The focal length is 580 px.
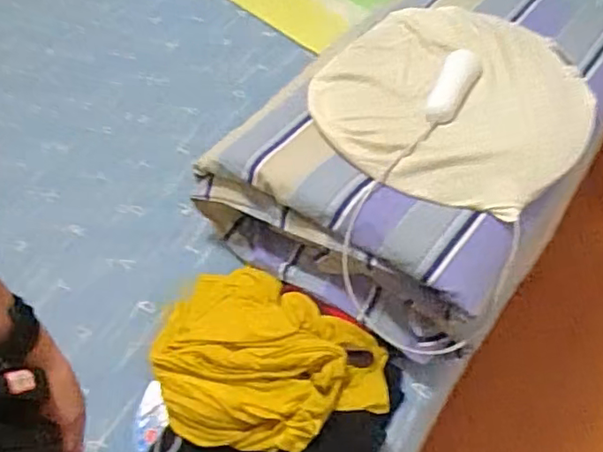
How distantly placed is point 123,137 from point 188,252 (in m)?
0.30

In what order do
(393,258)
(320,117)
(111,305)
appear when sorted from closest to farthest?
(393,258), (320,117), (111,305)

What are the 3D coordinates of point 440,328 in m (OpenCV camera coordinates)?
(0.199, 0.145, 0.812)

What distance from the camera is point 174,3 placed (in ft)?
4.17

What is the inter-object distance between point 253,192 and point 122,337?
29.8 cm

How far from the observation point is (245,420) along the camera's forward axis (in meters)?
0.75

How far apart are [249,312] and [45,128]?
610 mm

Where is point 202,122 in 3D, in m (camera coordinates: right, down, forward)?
(-0.191, -0.204, 1.132)

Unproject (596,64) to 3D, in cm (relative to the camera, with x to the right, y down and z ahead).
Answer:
(46.6, -25.5, 87.3)

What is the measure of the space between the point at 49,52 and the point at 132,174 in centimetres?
40.3

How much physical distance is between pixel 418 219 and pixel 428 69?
26.9 centimetres

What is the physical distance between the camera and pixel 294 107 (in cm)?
89.9

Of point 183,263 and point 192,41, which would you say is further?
point 192,41

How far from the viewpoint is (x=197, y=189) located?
2.969ft

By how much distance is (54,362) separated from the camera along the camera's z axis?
1.815ft

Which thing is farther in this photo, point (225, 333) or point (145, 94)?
point (145, 94)

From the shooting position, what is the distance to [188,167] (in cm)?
106.6

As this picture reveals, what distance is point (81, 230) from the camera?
100.3 centimetres

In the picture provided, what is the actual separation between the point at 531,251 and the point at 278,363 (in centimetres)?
38.3

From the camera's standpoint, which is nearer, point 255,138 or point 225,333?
point 225,333

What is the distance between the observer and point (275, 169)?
0.82 m

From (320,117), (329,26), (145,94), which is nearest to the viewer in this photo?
(320,117)

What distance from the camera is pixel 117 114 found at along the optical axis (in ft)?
3.72
